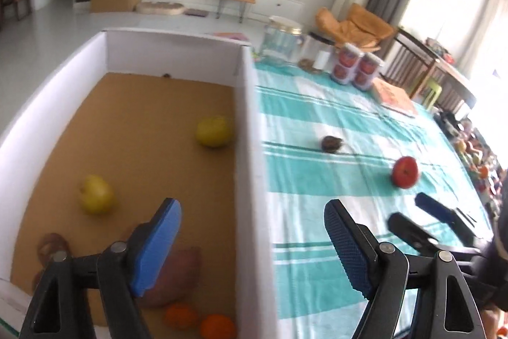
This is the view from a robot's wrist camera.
Suppose the orange book and the yellow round fruit at (214,131) trade spots. Would the orange book then be the one farther right in the image?
Answer:
no
To centre the orange book in the photo, should the orange book be slid right or left, as seen from the camera?
Answer:
left
If the gripper were directly over the yellow round fruit at (214,131) but should be over the red fruit at (406,172), which way should it shift to correct the error, right or left?
Answer:
right
If the two vertical halves of the frame changed places, would the red fruit at (406,172) be found to the left of the centre line?
Answer:
yes
Sweeping a ruler's edge bottom-to-top across the picture, which object does it meet first, the red fruit at (406,172) or the orange book?
Answer:
the red fruit
